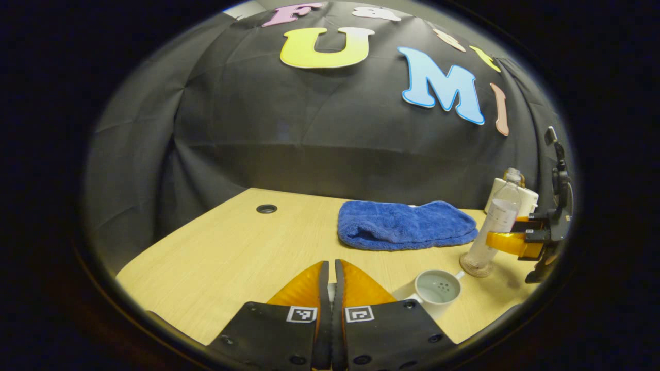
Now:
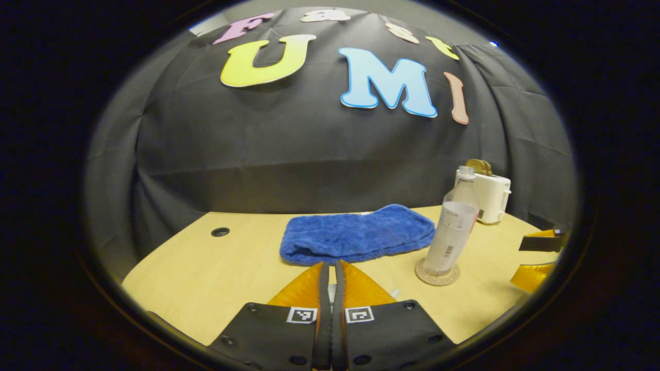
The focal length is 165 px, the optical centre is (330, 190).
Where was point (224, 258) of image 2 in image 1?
[274, 236]
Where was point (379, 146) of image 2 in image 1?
[433, 144]
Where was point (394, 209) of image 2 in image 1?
[440, 206]
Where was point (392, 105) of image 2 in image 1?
[447, 107]
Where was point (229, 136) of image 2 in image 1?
[287, 114]
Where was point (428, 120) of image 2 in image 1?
[476, 127]
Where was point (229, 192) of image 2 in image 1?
[279, 170]
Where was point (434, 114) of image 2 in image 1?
[482, 122]
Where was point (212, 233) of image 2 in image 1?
[257, 209]
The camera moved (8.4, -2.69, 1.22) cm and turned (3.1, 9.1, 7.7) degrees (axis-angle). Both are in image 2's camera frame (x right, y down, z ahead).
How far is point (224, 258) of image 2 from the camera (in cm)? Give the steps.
Match in image 1: (274, 236)
Lens distortion: too large to triangulate
Depth ≈ 26.8 cm
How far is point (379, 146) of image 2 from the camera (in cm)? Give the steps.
Match in image 1: (433, 144)
Lens distortion: too large to triangulate
Depth ≈ 50.5 cm
